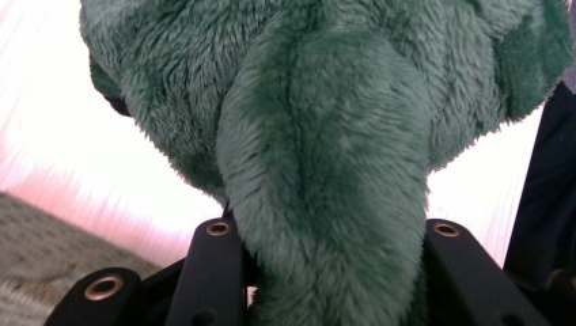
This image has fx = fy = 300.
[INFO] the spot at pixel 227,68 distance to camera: 7.6 cm
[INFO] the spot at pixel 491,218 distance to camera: 27.5 cm
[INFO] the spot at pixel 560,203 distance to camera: 34.1 cm
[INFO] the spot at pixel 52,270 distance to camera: 19.6 cm
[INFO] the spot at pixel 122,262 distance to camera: 25.5 cm
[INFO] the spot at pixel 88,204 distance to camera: 28.6 cm
